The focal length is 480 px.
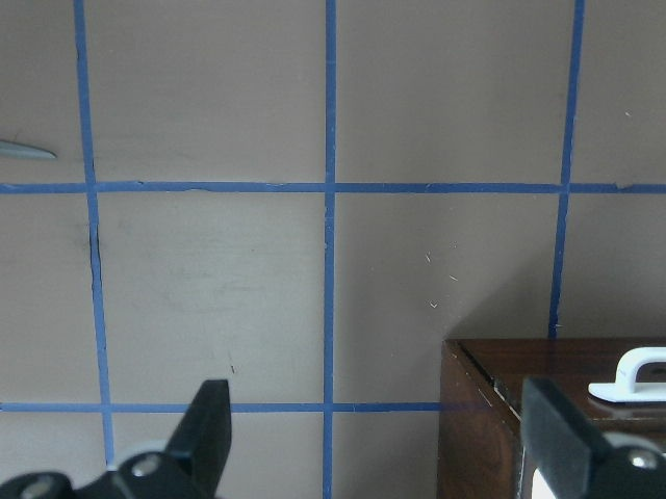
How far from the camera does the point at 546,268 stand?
0.50 meters

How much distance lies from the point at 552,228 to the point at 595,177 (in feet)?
0.22

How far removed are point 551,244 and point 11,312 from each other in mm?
565

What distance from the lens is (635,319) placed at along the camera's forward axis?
50.9 centimetres

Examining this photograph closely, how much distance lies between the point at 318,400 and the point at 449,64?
0.37 metres

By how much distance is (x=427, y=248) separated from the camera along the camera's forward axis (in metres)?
0.50

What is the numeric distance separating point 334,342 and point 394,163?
196mm

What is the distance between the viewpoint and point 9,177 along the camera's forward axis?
0.49 meters

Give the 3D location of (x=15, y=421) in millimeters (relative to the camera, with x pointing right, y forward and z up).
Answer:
(-344, 511, -185)

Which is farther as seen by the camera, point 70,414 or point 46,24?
point 70,414

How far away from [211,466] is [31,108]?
1.610 feet

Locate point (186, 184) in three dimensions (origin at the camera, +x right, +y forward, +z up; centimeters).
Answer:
(-15.2, 48.6, 6.5)

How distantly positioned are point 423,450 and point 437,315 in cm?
15.0

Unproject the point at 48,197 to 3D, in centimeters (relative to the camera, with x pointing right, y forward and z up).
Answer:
(-29.4, 48.9, 5.2)

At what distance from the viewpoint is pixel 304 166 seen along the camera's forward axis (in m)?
0.49

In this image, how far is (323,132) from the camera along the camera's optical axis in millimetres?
485

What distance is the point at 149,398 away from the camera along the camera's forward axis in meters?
0.51

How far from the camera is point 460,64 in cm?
48.0

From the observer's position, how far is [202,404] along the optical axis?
13.0 cm
